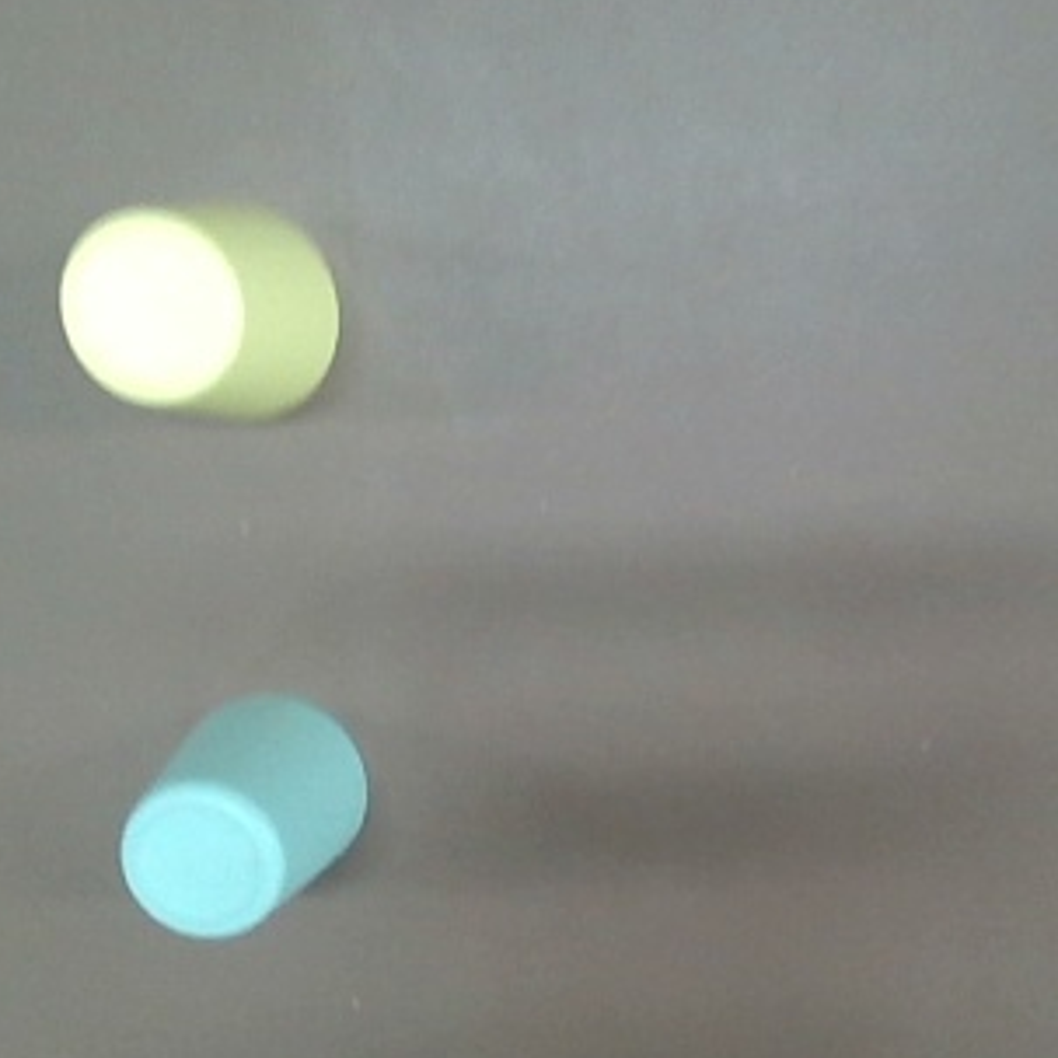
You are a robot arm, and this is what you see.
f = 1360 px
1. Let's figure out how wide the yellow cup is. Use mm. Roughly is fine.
63 mm.
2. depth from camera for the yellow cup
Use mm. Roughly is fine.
406 mm.
